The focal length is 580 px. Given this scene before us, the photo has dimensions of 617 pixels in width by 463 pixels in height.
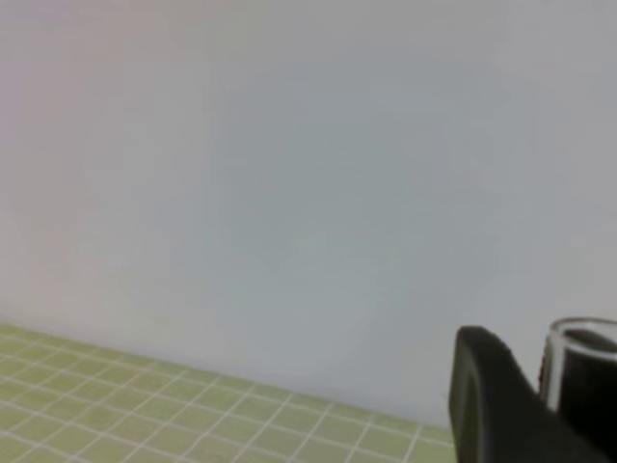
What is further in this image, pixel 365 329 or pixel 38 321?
pixel 38 321

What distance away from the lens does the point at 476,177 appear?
1.641ft

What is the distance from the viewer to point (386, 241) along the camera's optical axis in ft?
1.817

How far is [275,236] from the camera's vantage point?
604 mm

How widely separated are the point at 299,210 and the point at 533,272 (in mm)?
222

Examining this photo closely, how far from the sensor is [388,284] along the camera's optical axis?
56.7cm

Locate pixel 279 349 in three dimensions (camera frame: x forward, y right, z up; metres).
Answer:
(0.648, -0.022, -0.113)

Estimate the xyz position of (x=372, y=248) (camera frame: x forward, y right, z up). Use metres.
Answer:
(0.562, 0.071, -0.001)

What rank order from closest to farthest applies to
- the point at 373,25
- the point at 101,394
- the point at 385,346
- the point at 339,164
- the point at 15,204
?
1. the point at 373,25
2. the point at 339,164
3. the point at 385,346
4. the point at 101,394
5. the point at 15,204

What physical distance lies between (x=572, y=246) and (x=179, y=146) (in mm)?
389

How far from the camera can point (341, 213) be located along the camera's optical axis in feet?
1.848

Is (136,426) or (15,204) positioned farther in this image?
(15,204)

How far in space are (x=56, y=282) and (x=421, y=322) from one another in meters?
0.487

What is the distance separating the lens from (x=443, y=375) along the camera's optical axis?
57.3 cm

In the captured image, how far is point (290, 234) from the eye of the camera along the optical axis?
1.953 ft

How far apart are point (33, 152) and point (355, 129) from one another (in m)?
0.421

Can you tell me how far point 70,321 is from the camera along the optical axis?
787mm

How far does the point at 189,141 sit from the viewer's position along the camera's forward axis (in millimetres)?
612

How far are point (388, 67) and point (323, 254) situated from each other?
7.43 inches

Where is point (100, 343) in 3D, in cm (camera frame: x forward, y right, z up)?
(77.2, -25.9, -12.6)

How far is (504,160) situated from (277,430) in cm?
33.0

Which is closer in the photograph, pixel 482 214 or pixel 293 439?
pixel 482 214

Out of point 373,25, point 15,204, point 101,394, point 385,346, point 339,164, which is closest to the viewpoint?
point 373,25
